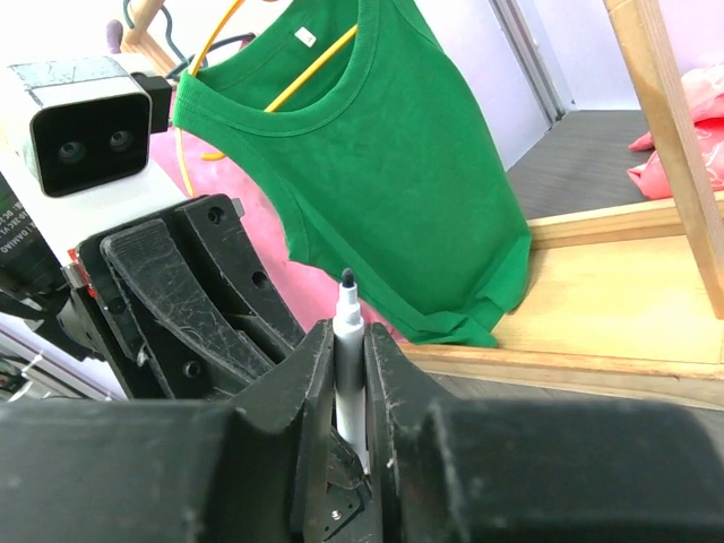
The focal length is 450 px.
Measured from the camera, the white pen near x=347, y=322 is 14 cm away.
